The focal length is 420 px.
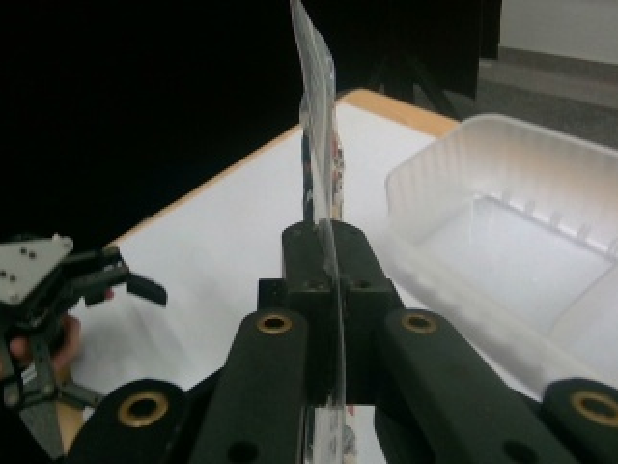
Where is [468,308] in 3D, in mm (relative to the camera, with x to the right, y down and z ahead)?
(134, 65, 365)

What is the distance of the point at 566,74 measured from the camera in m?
1.660

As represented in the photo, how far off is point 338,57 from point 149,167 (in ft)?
2.578

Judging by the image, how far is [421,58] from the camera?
1.538m

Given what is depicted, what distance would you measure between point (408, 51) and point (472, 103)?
371mm

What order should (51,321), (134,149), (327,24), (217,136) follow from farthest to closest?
(327,24) > (217,136) > (134,149) > (51,321)

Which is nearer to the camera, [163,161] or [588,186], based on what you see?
[588,186]

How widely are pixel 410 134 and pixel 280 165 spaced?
0.177 metres

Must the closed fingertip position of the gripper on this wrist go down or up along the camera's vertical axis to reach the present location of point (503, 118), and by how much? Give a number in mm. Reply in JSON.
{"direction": "up", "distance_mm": 108}

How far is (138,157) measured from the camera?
43.69 inches

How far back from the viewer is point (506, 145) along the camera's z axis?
0.399 m

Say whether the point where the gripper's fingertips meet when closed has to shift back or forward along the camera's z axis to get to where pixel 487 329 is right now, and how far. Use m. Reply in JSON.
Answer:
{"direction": "forward", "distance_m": 0.240}

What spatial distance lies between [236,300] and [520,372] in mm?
261

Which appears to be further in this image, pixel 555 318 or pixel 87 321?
pixel 87 321

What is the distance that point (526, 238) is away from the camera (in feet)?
1.330

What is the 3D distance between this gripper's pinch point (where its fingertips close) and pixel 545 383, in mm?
285

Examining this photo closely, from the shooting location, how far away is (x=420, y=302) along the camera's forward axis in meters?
0.384

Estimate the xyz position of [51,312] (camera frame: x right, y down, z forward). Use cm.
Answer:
(-21.1, 6.6, 32.9)

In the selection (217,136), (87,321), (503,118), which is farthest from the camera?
(217,136)

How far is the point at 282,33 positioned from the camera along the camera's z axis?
49.46 inches

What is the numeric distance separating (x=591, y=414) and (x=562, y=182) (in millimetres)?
372

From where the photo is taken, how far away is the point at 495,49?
1.830 meters

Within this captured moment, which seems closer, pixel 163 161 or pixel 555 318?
pixel 555 318

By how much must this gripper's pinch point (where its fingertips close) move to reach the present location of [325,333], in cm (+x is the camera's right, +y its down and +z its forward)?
(0.1, 1.3, -3.3)

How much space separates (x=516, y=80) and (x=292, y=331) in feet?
6.480

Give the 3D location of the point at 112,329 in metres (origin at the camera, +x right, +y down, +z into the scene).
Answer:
(-0.215, 0.107, 0.445)

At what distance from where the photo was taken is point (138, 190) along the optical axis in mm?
1153
